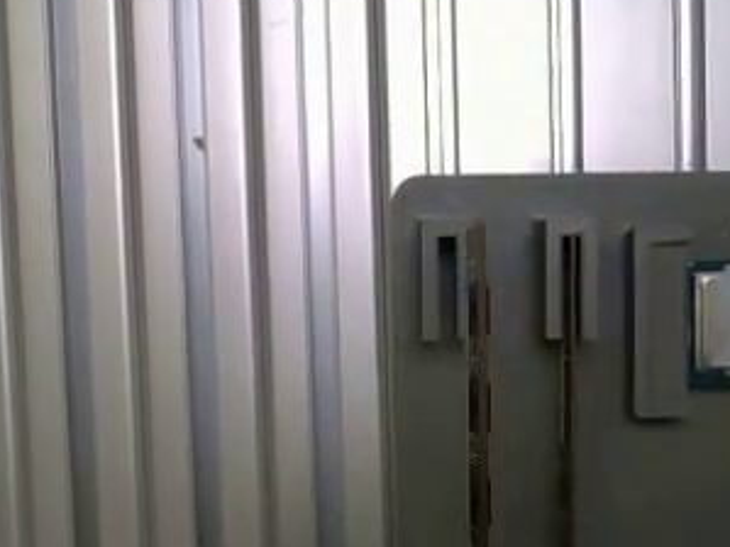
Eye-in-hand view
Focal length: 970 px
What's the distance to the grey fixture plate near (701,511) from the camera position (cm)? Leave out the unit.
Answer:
29.6
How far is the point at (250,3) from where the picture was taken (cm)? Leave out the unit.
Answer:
30.9
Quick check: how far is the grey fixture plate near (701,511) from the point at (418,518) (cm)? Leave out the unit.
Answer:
8.9
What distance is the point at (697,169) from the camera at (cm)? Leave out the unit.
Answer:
30.0
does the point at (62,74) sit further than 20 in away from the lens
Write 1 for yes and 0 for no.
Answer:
0
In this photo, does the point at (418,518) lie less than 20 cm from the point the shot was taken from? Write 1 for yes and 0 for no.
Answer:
0
